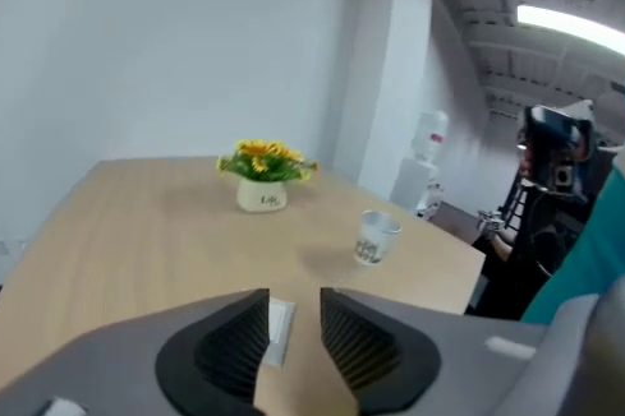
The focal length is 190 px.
viewer distance to the cup	0.310 m.
gripper opening for the cup	0.066 m.
